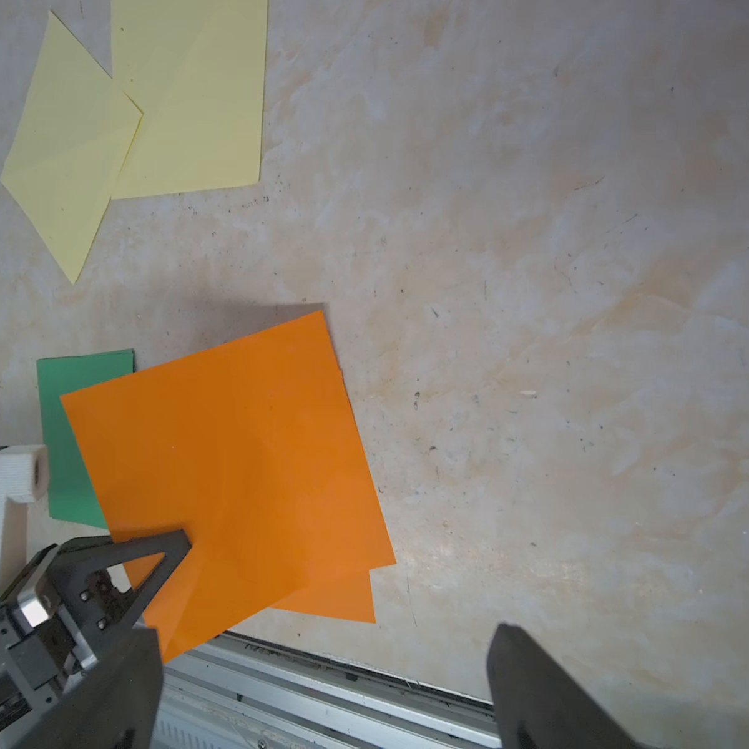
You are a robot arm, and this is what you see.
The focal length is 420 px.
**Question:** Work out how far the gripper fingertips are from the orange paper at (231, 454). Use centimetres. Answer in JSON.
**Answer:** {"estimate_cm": 21.0}

